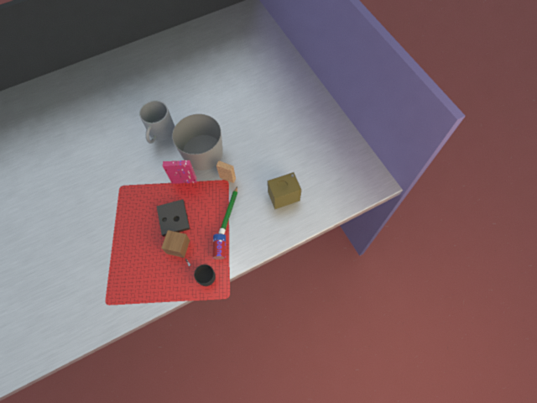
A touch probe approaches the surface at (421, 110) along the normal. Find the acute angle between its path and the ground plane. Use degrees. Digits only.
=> 0
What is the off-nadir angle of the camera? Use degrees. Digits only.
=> 25
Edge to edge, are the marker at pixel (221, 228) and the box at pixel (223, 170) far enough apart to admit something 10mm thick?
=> Yep
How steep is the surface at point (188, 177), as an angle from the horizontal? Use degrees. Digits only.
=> 90
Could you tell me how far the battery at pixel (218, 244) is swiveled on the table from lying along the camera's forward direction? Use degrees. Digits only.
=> 1
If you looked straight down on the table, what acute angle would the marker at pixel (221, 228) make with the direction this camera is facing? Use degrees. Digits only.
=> 17
